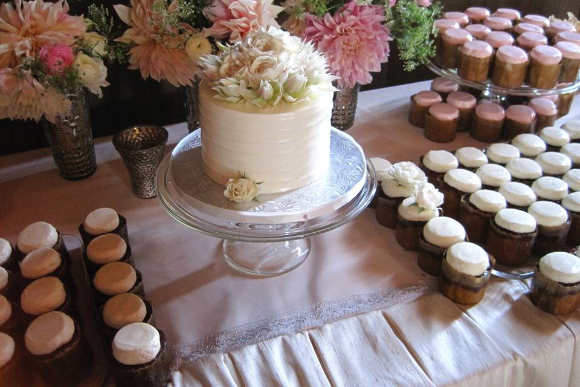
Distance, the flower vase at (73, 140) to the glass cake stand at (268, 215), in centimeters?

41.6 centimeters

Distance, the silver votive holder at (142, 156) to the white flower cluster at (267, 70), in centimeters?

31.6 centimeters

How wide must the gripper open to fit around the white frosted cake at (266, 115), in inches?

6.5 inches

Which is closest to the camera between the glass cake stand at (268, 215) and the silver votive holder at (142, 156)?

the glass cake stand

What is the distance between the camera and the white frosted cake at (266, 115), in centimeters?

96.5 centimeters

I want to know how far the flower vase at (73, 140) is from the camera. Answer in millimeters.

1235 millimeters

